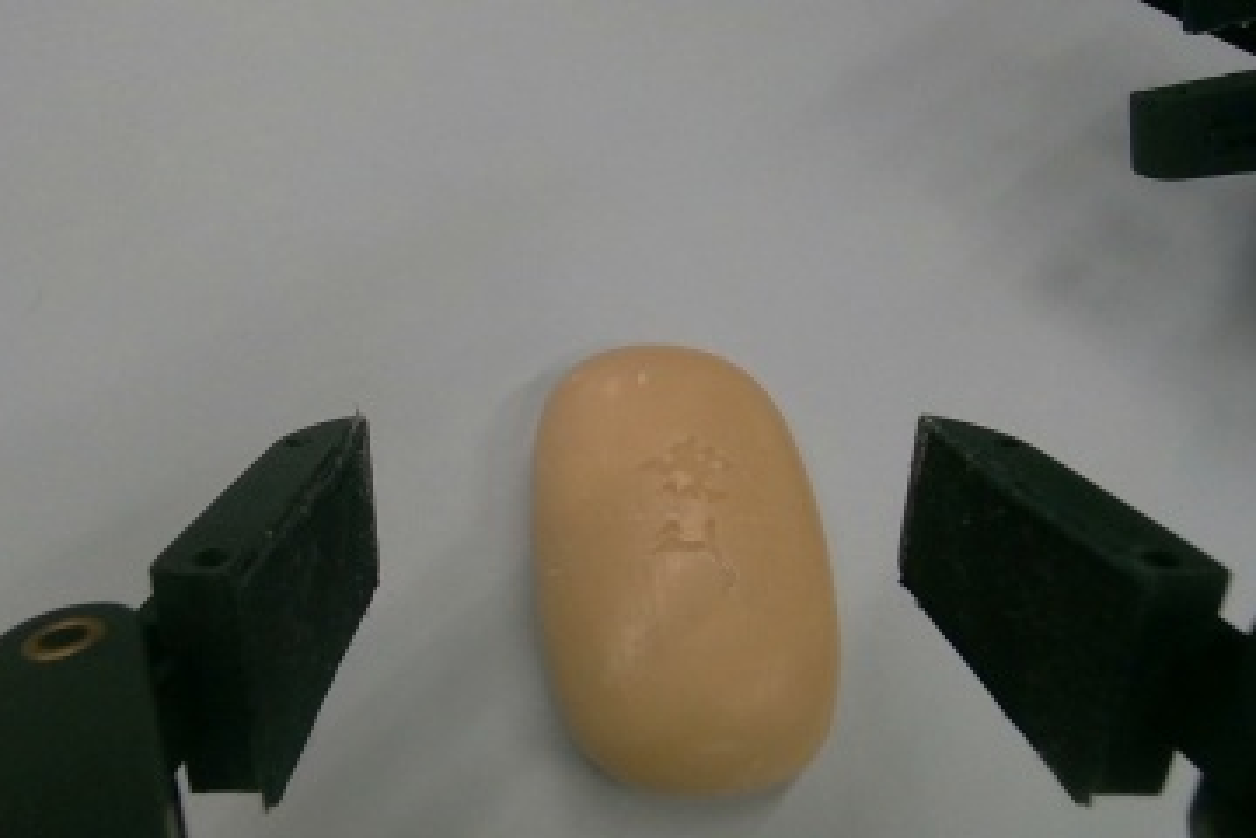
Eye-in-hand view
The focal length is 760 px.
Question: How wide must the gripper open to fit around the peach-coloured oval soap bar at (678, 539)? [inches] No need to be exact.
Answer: Around 2 inches

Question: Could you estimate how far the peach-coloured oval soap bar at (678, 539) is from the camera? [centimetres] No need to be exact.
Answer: Around 14 centimetres

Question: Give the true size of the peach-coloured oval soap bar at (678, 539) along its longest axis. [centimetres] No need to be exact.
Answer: Around 9 centimetres

